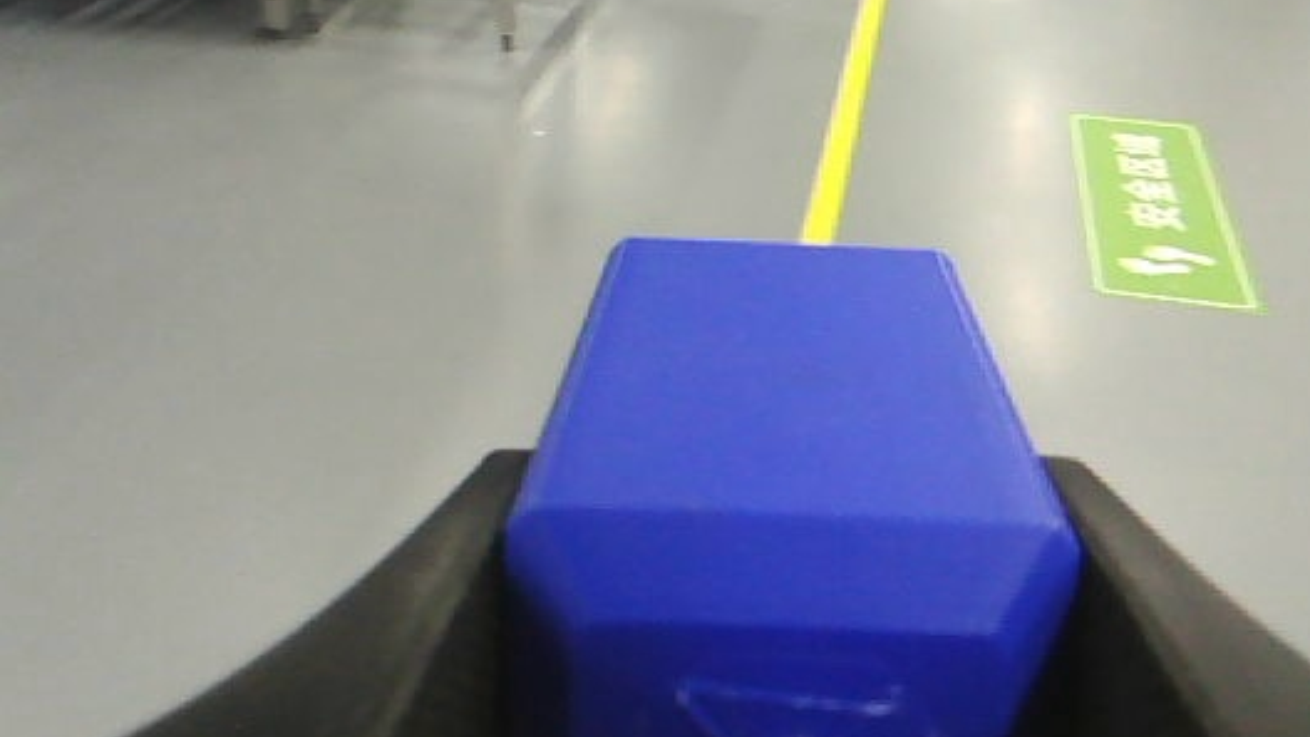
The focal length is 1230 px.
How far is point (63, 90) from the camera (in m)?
2.56
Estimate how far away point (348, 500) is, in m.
1.55
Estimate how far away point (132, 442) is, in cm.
162.2
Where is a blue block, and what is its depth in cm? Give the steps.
Location: (787, 537)
Edges: (507, 557), (1077, 554)
Size in pixels = sqrt((1077 - 507)^2 + (557 - 554)^2) = 570 px
Physical size ≈ 4.6 cm
Distance = focal length * physical size / size in pixels = 1230 * 4.6 / 570 = 9.9 cm
